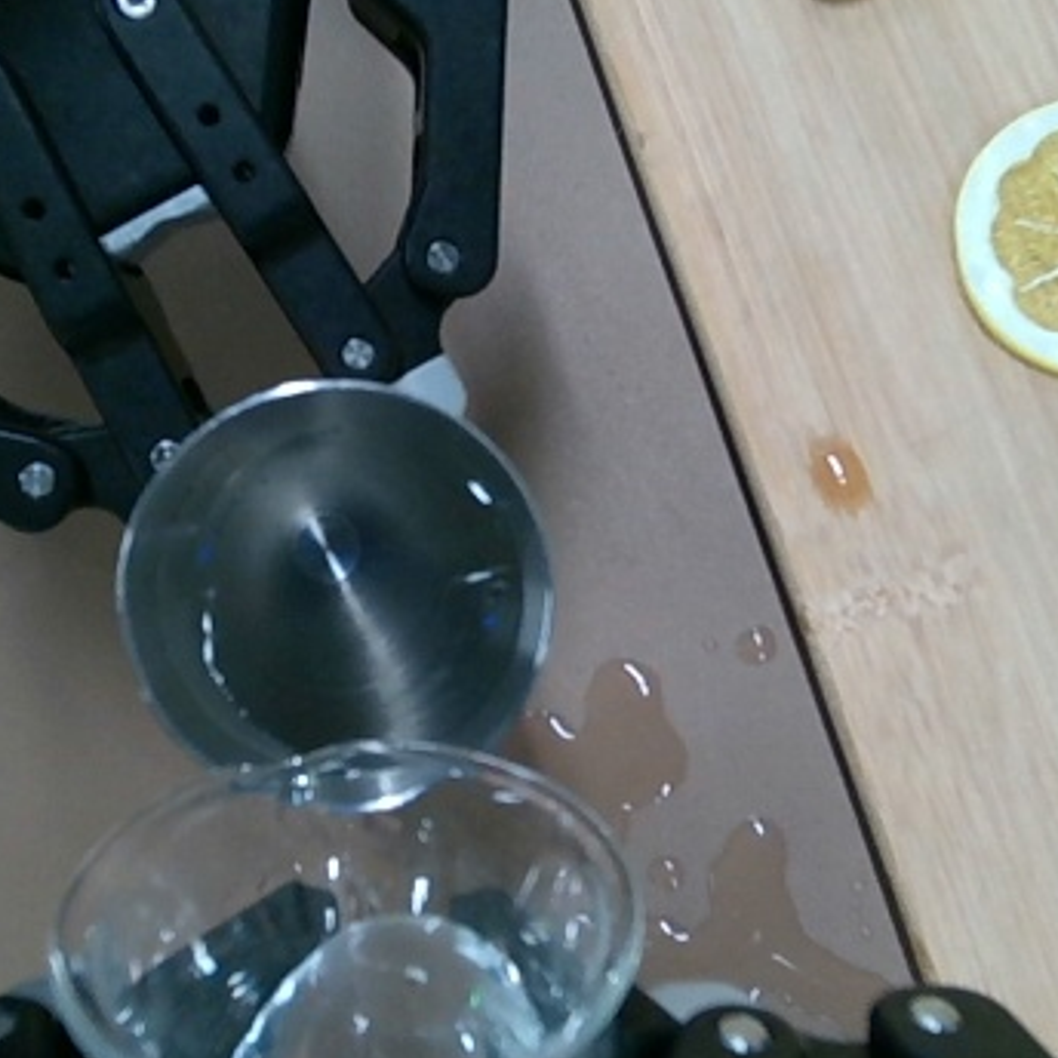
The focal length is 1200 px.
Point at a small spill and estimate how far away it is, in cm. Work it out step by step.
Location: (841, 481)
Edges: (836, 438), (846, 511)
Size in the image = sqrt((846 - 836)^2 + (511 - 438)^2) = 74 px
True size ≈ 1.5 cm
Distance = focal length * true size / size in the image = 1200 * 1.5 / 74 = 24.3 cm
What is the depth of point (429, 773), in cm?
14.1
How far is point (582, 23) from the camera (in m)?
0.293
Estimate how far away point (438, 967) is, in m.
0.129
